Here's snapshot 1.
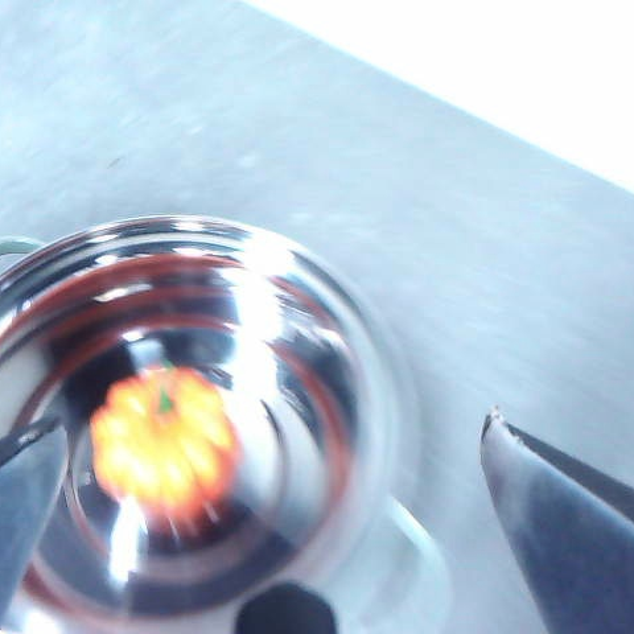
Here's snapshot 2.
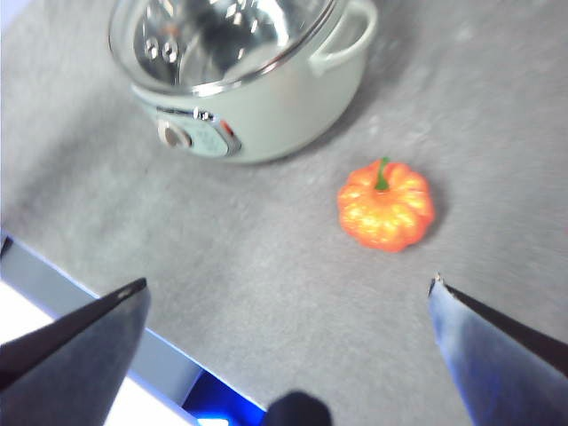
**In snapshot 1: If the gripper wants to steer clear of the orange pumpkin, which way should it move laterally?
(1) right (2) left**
1

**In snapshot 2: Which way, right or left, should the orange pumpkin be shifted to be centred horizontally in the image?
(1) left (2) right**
1

